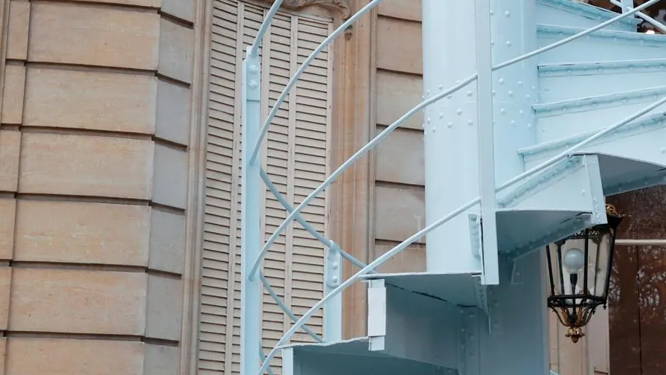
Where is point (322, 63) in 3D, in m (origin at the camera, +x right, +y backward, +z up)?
(-0.05, -7.70, 0.60)

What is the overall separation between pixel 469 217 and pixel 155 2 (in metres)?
2.90

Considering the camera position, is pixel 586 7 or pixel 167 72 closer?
pixel 586 7

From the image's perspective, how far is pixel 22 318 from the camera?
6.61m

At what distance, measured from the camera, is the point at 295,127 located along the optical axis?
7.53 m

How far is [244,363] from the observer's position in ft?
15.9

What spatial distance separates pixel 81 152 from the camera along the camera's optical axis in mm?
6817

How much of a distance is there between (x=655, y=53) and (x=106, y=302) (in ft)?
9.23

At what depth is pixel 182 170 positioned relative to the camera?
7.03m

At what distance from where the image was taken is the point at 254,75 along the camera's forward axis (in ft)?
16.6

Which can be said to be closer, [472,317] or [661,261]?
[472,317]

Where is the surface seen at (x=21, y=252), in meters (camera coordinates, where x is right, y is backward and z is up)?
(-1.28, -6.68, -0.27)

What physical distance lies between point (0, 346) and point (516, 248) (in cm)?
265

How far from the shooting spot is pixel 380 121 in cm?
757

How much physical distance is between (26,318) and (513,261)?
2.53 meters

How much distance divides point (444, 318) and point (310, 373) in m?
0.47

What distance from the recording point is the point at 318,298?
748 cm

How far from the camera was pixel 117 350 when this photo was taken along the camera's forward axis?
21.8ft

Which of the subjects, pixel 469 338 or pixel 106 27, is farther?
pixel 106 27

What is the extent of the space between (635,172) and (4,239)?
3.05 metres

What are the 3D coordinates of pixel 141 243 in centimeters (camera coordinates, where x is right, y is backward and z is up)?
(-80, -676, -23)
